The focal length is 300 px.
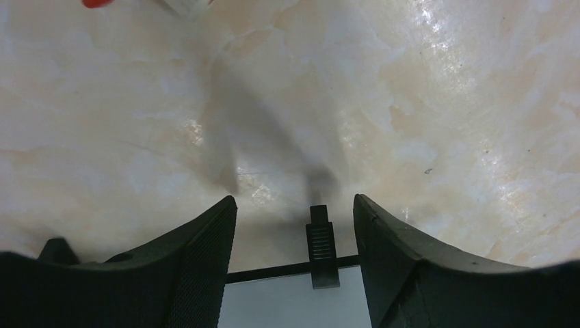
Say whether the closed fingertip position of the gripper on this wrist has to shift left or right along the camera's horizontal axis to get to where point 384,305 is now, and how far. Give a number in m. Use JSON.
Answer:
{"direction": "right", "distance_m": 0.029}

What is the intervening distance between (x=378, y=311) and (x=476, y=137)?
0.11 meters

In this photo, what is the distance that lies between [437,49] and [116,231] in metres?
0.19

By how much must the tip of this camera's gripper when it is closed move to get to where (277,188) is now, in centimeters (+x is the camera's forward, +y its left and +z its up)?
(0.9, 0.9, 0.6)

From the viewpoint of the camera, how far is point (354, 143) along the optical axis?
14.9cm

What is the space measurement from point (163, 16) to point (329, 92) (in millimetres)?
74

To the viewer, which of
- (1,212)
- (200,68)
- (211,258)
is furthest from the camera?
(1,212)

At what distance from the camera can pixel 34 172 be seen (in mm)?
141

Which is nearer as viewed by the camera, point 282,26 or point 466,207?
point 282,26

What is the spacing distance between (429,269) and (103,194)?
0.15 metres

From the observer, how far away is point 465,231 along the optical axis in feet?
0.61

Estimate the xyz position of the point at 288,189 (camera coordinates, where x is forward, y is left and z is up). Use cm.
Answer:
(15.9, 0.3, -1.4)

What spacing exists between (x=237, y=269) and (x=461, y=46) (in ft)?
0.56

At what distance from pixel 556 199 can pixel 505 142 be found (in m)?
0.06

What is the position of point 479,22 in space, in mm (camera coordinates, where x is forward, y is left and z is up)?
(125, -79, 61)

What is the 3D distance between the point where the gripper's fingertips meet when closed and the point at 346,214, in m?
0.04

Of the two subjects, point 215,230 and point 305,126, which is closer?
point 215,230

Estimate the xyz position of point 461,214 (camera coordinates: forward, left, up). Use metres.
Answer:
(0.180, -0.102, -0.031)

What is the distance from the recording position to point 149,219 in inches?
6.33

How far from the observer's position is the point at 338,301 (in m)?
0.21

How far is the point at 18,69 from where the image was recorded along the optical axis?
0.390ft

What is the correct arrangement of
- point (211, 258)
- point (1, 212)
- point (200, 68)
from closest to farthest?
point (211, 258), point (200, 68), point (1, 212)

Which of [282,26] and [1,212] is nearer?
[282,26]

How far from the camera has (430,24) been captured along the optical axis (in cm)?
12.4

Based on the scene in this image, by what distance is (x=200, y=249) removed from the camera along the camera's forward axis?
0.300 feet

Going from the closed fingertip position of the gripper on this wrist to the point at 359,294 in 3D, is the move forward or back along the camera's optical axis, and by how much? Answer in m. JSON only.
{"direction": "forward", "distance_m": 0.059}

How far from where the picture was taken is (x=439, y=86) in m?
0.14
